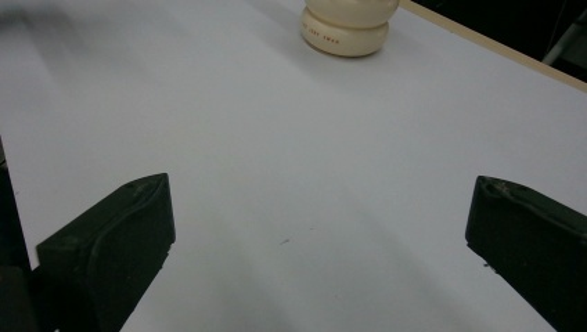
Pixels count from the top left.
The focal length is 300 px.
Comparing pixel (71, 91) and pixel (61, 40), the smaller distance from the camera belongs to pixel (71, 91).
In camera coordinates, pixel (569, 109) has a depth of 0.31 m.
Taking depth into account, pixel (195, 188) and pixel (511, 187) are 0.17 m apart.
